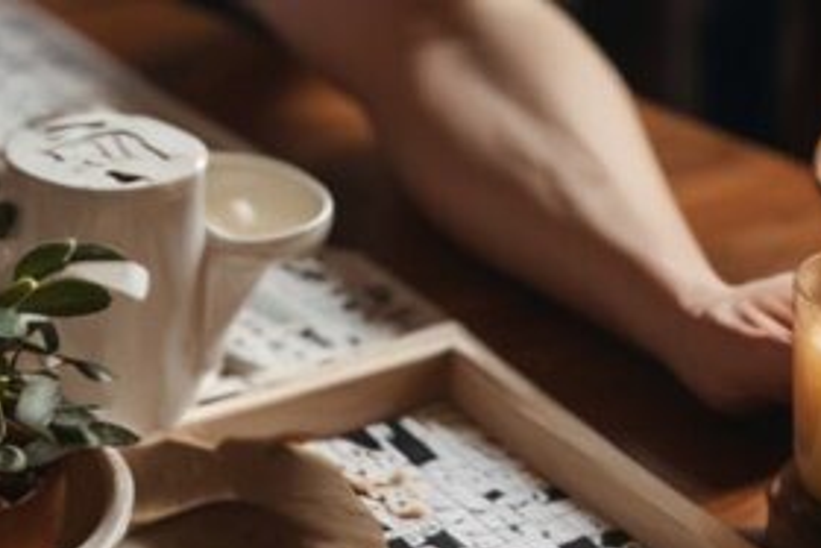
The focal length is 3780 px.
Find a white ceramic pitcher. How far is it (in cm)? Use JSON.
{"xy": [162, 241], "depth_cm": 135.7}
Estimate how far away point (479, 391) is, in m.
1.437
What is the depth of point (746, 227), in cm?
158.7
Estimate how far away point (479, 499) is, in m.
1.386
